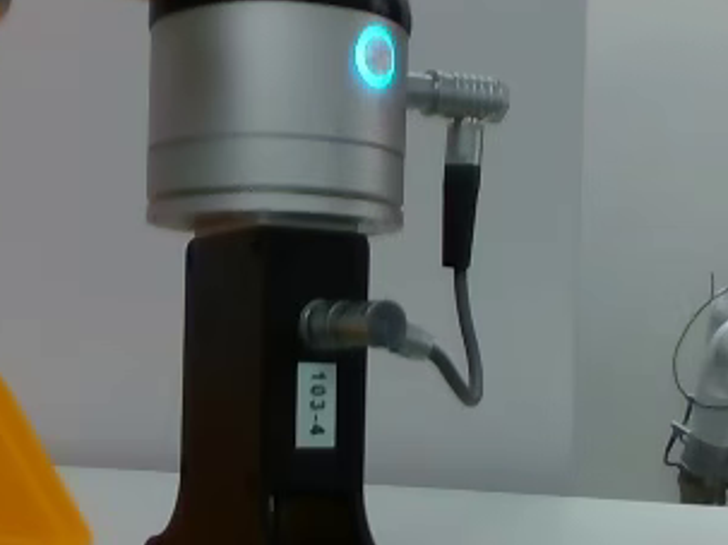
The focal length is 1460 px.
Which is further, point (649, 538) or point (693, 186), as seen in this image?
point (693, 186)

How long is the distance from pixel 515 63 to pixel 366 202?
1.807 ft

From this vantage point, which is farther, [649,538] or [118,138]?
[118,138]

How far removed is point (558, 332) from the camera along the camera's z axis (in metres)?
0.83

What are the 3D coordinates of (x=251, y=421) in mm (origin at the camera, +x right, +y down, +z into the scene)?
(-22, 29, 281)

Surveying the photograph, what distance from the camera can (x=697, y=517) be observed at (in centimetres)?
75.7

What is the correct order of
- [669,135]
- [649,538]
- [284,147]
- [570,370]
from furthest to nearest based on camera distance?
1. [669,135]
2. [570,370]
3. [649,538]
4. [284,147]

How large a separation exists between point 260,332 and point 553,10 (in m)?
0.57

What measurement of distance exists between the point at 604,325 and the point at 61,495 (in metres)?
2.02

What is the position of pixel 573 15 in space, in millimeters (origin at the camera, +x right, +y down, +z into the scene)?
(112, -139, 812)

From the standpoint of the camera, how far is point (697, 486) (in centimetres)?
196.6

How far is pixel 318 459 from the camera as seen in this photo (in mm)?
283

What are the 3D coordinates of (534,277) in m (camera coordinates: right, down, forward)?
(0.095, 0.003, 0.827)

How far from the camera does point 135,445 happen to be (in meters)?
0.88

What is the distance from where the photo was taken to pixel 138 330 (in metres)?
0.87

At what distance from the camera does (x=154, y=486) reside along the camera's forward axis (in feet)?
2.71

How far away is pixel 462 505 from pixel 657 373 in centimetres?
173.6

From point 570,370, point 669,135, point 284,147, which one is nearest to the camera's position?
point 284,147

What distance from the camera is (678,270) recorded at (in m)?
2.44

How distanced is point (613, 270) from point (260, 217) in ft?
7.31

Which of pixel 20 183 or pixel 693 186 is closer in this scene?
pixel 20 183

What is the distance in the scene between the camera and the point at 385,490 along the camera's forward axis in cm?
80.9
